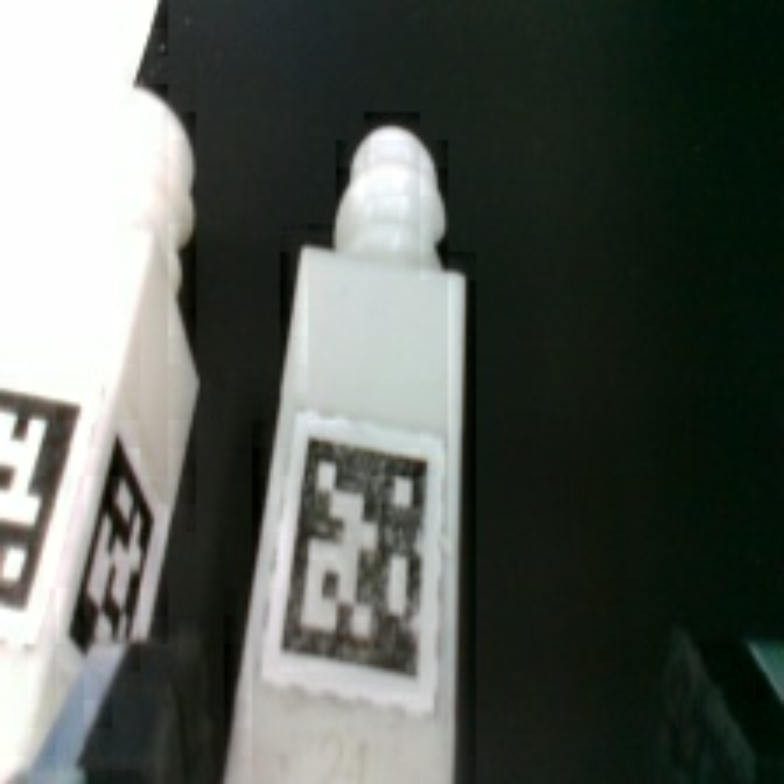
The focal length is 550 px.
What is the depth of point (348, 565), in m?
0.081
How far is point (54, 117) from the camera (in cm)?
14.8
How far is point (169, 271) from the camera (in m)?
0.112
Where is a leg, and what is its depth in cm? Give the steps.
Pixel: (379, 421)
Opposite edges: (279, 455), (457, 460)
Size in pixels = sqrt((457 - 279)^2 + (460 - 455)^2) = 178 px
True size ≈ 2.8 cm
Depth = focal length * true size / size in pixels = 550 * 2.8 / 178 = 8.7 cm
